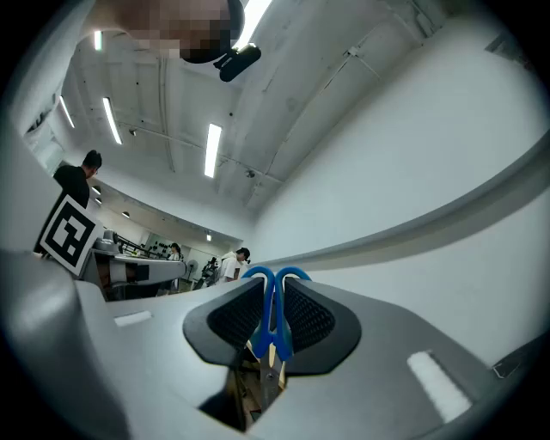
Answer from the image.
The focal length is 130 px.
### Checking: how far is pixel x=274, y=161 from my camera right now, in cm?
217.5

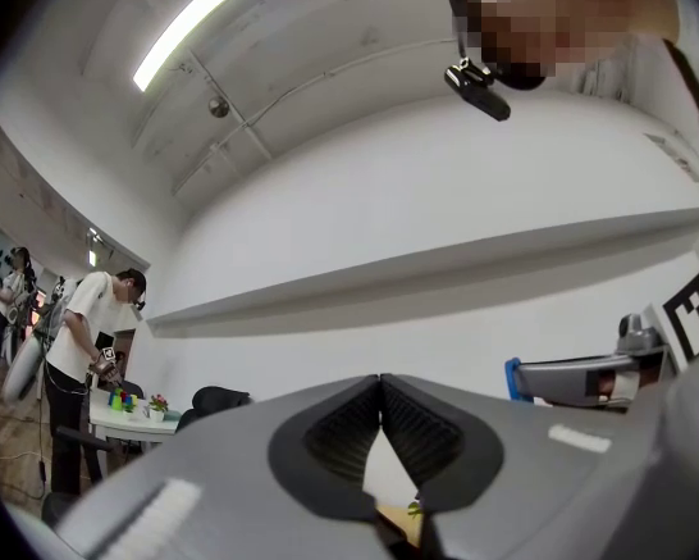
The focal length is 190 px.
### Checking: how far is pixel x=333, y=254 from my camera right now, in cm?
66.1

